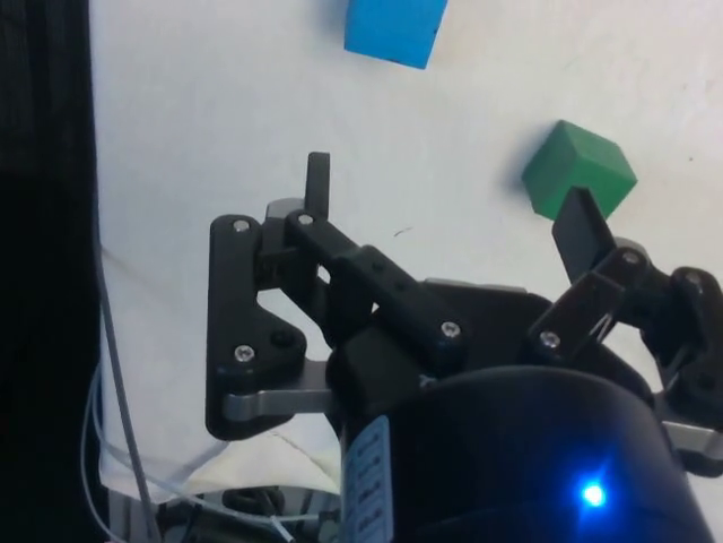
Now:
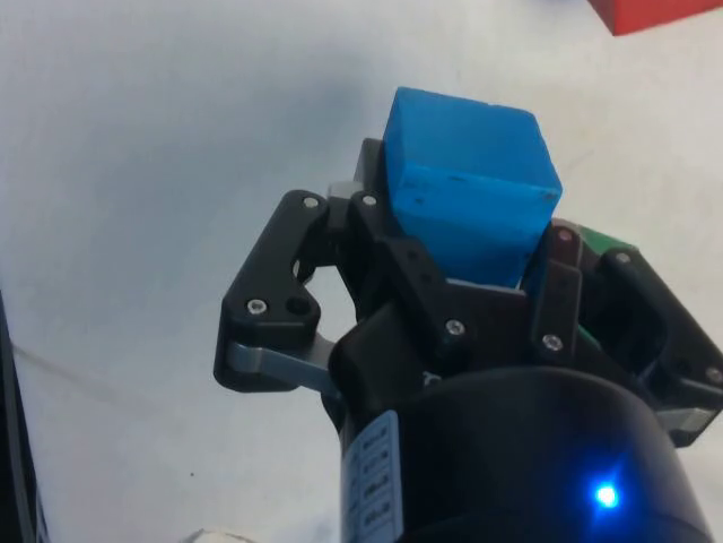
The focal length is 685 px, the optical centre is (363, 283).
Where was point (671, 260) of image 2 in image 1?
[645, 156]
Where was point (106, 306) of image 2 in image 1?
[182, 197]
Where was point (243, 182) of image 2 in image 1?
[303, 82]
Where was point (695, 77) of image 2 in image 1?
out of view
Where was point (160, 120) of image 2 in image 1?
[242, 26]
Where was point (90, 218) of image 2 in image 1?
[178, 114]
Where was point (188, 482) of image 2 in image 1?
hidden
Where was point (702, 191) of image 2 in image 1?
[668, 93]
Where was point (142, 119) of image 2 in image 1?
[228, 25]
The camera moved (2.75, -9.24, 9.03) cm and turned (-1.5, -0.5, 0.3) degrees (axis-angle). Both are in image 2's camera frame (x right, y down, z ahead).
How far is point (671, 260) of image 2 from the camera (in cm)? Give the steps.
Same point in image 1: (645, 156)
Lens distortion: small
Without the rotation = (645, 156) rotated by (1.5, 0.5, -0.3) degrees = (653, 135)
Parallax in y = 135 - 260 = -125 px
Pixels from centre = 135 - 283 = -148 px
Depth = (focal length * move down - pixels from centre * move ahead) / parallax = (685 * (-9.24) - (-148) * 9.03) / (-125) = (-6329.4 - (-1336.44)) / (-125) = -4992.96 / (-125) = 39.9 cm
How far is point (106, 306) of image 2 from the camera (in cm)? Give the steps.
Same point in image 1: (182, 197)
Lens distortion: small
Without the rotation = (182, 197) rotated by (1.5, 0.5, -0.3) degrees = (187, 180)
Parallax in y = 180 - 306 = -126 px
Pixels from centre = 180 - 283 = -103 px
Depth = (focal length * move down - pixels from centre * move ahead) / parallax = (685 * (-9.24) - (-103) * 9.03) / (-126) = (-6329.4 - (-930.09)) / (-126) = -5399.31 / (-126) = 42.9 cm
